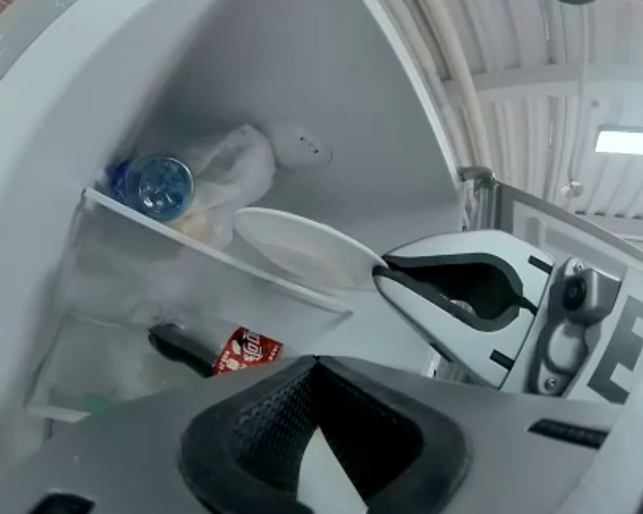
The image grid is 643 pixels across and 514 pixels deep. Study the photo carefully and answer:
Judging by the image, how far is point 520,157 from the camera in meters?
1.392

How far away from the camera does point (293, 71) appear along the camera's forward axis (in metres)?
0.217

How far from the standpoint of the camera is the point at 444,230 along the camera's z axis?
37.1 centimetres

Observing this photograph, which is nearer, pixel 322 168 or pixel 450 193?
pixel 450 193

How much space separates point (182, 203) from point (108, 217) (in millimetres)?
262

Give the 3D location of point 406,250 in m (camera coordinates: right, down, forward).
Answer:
(0.058, -0.004, 0.158)

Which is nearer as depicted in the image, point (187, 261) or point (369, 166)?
point (369, 166)

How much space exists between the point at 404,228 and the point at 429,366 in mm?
234

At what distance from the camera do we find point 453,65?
886 mm

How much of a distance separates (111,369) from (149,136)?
45.3 cm

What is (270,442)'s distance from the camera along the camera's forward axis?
7.4 centimetres

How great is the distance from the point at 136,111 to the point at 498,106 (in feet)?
5.738

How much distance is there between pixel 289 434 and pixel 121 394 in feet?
1.767

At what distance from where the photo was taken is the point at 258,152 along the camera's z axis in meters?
0.317

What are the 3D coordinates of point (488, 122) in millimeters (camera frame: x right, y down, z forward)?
(1100, -864, 1239)

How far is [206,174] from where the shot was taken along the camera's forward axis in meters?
0.313

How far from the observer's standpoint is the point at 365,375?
0.294ft

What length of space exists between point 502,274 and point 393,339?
0.265 meters

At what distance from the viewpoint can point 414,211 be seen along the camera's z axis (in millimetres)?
413

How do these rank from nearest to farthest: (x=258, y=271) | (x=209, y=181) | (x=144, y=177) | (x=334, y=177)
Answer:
(x=144, y=177)
(x=258, y=271)
(x=209, y=181)
(x=334, y=177)

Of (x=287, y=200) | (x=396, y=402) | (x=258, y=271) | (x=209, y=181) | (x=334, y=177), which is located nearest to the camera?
(x=396, y=402)

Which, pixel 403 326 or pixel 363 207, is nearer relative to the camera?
pixel 403 326

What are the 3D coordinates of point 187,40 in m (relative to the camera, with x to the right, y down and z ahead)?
(-0.122, -0.196, 0.151)
